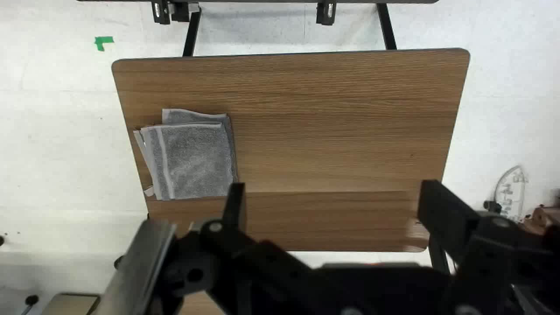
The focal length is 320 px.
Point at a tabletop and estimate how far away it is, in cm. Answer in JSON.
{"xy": [341, 122], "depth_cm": 59.2}
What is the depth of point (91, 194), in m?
1.544
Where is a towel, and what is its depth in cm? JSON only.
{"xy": [197, 159], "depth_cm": 60.3}
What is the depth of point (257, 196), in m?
0.687
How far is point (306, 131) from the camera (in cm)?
60.5
